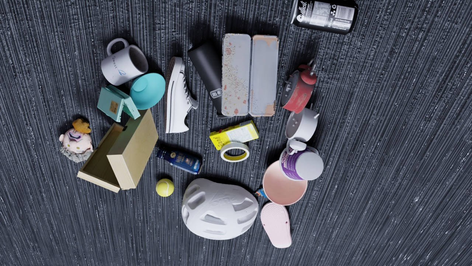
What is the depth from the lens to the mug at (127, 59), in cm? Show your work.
Opposite edges: (102, 72), (143, 52)
Real size across the view ≈ 12.8 cm
Apparent size = √((143 − 102)² + (72 − 52)²) = 46 px
Focal length ≈ 340 px
Depth = focal length × real size / apparent size = 340 × 12.8 / 46 = 94.6 cm
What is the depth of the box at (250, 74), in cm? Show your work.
Opposite edges: (254, 35), (254, 116)
Real size across the view ≈ 21.6 cm
Apparent size = 116 − 35 = 81 px
Depth = focal length × real size / apparent size = 340 × 21.6 / 81 = 90.7 cm
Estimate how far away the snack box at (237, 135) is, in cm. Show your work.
Opposite edges: (212, 142), (256, 128)
Real size across the view ≈ 15.0 cm
Apparent size = √((256 − 212)² + (142 − 128)²) = 46 px
Depth = focal length × real size / apparent size = 340 × 15.0 / 46 = 110.9 cm
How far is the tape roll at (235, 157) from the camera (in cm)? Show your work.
Opposite edges: (220, 152), (249, 152)
Real size across the view ≈ 9.6 cm
Apparent size = 249 − 220 = 29 px
Depth = focal length × real size / apparent size = 340 × 9.6 / 29 = 112.6 cm
